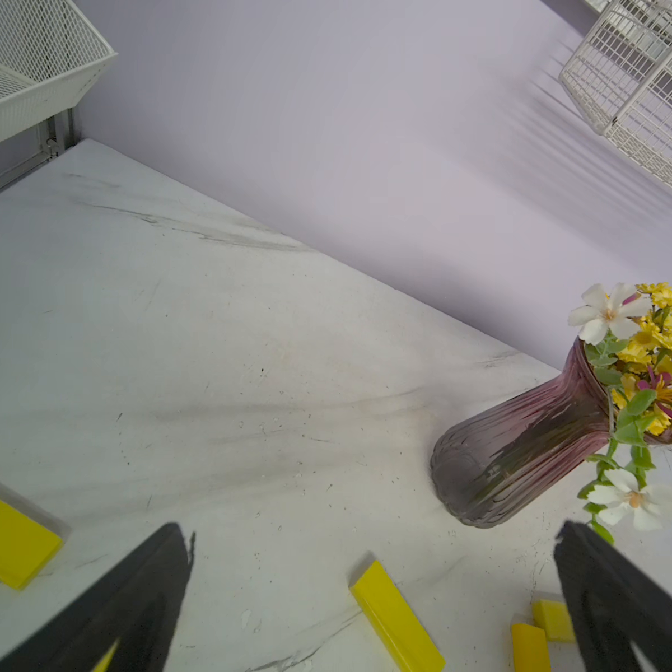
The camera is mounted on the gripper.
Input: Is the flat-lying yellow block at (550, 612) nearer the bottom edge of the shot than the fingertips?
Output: Yes.
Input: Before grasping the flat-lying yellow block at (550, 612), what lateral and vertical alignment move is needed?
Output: Right: 7.0 in, down: 13.1 in.
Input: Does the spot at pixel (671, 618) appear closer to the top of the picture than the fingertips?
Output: No.
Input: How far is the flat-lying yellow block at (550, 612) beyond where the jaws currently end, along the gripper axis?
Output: 6.4 in.
